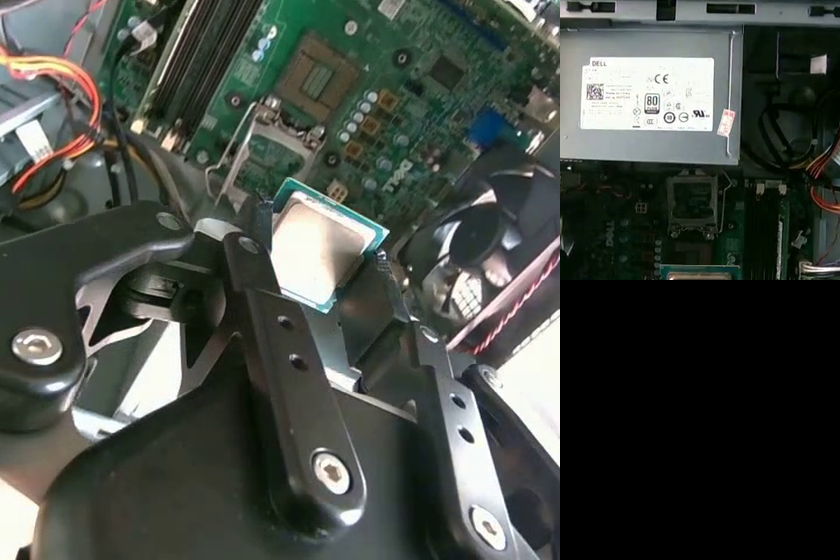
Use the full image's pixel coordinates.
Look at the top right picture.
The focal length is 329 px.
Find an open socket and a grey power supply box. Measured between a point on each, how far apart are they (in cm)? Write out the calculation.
Open socket: pixel (692, 202), depth ≈ 33.2 cm
Grey power supply box: pixel (632, 93), depth ≈ 19.3 cm
Offset across the image ≈ 9.0 cm
Depth offset = 33.2 - 19.3 = 13.9 cm
Total distance = √(offset across the image² + depth offset²) = √(9.0² + 13.9²) = 16.6 cm
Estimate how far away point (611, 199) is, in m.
0.335
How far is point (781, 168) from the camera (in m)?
0.319
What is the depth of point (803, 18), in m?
0.180
